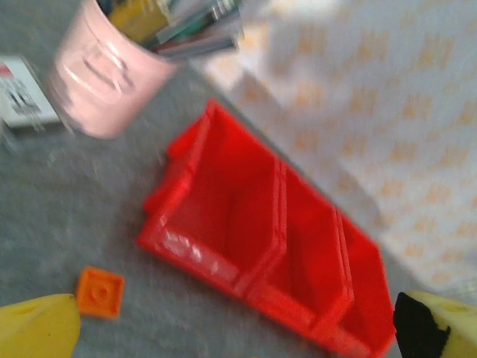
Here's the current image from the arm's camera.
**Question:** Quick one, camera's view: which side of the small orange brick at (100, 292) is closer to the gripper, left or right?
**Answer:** Right.

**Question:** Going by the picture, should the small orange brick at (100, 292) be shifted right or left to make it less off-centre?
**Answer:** Right.

